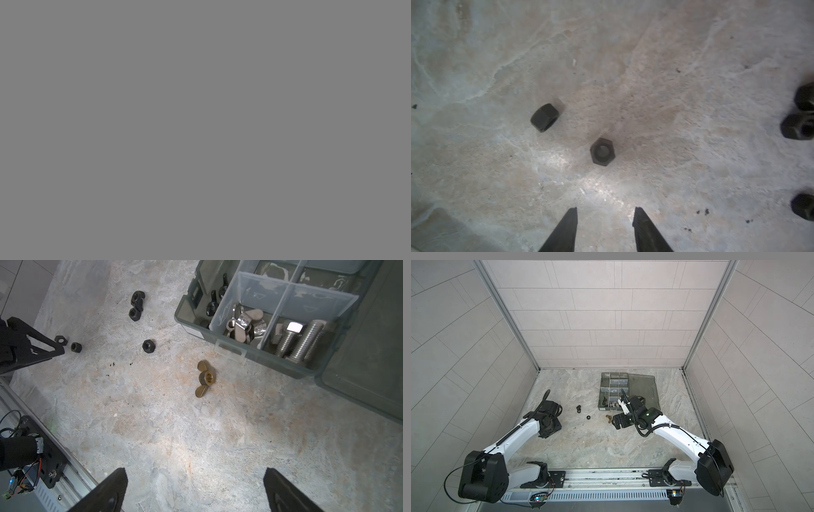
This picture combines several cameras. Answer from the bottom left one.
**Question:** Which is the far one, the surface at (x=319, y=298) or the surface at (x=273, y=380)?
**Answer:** The surface at (x=273, y=380)

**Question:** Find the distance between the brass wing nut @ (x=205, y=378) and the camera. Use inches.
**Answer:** Roughly 9 in

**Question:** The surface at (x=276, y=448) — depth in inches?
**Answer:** Roughly 8 in

